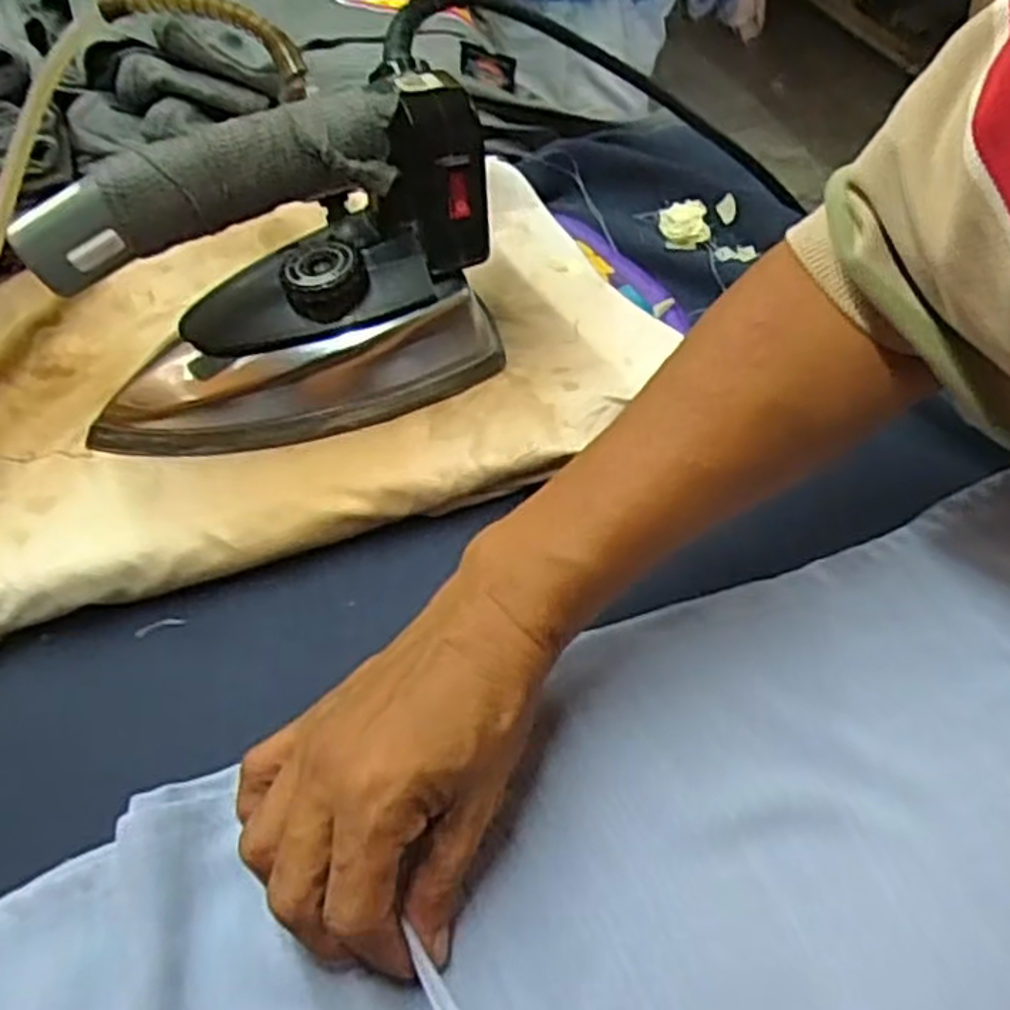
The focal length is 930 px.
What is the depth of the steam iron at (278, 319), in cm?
42.6
